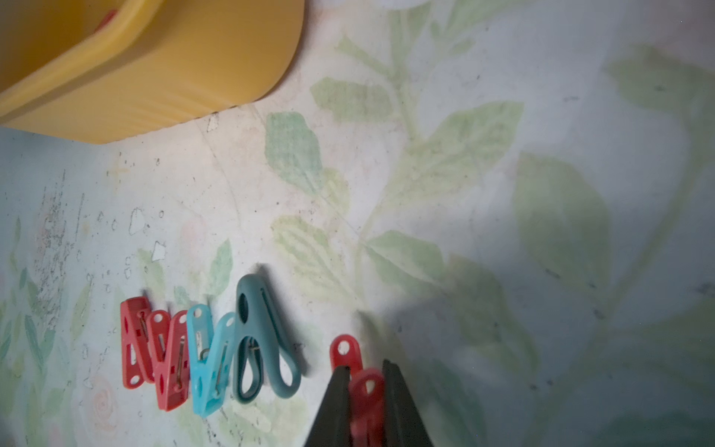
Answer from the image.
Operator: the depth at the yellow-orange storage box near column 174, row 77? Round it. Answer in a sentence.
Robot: That's 11 centimeters.
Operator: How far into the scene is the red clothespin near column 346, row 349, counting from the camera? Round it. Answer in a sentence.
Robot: I'd say 11 centimeters.
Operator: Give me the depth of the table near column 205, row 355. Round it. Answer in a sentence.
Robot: I'd say 15 centimeters.
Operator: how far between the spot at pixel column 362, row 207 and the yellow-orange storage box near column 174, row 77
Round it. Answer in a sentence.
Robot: My estimate is 9 centimeters.
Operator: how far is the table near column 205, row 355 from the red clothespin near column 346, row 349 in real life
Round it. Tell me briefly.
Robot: Close to 9 centimeters.
